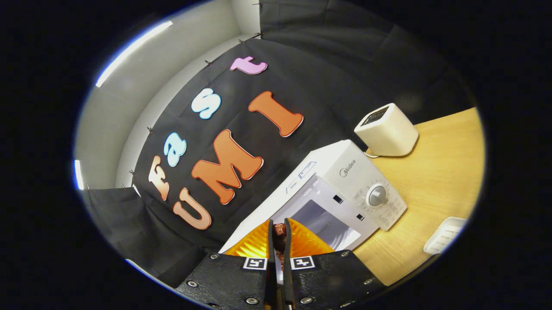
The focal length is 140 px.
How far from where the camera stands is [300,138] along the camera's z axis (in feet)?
2.249

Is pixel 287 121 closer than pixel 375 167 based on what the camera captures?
No

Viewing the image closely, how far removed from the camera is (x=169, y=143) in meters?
0.740

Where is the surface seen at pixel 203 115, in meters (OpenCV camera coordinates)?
(-0.448, -0.290, 0.704)

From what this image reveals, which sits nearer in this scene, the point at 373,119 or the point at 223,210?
the point at 373,119

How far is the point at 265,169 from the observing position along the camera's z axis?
26.54 inches

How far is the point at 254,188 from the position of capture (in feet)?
2.220

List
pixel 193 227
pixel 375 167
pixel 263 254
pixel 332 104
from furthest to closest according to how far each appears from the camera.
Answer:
pixel 193 227 > pixel 332 104 > pixel 375 167 > pixel 263 254

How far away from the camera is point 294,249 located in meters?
0.078

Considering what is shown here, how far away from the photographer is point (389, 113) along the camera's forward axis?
29.4 cm

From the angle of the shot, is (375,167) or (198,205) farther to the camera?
(198,205)

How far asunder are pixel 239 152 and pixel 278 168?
217mm

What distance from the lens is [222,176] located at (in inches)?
26.50

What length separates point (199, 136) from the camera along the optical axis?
2.311 feet

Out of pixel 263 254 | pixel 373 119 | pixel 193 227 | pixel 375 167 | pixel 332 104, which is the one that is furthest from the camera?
pixel 193 227

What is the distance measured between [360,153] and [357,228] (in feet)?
0.589

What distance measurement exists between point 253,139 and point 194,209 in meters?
0.640

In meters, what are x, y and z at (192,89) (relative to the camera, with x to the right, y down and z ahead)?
(-0.609, -0.560, 0.732)

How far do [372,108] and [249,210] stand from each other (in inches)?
38.43

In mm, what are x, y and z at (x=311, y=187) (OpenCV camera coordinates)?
(55, 55, 218)

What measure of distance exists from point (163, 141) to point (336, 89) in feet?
4.003

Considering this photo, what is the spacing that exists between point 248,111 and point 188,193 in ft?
2.179

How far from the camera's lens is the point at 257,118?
0.687 metres
